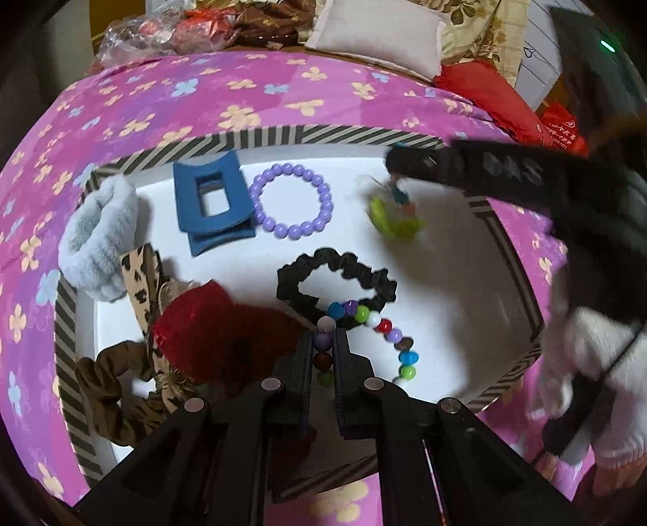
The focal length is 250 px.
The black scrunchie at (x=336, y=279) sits 6.4 inches from the camera.
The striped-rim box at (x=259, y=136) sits 6.6 inches from the camera.
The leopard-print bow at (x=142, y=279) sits 4.1 inches from the camera.
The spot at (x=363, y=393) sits 3.0 inches from the camera.
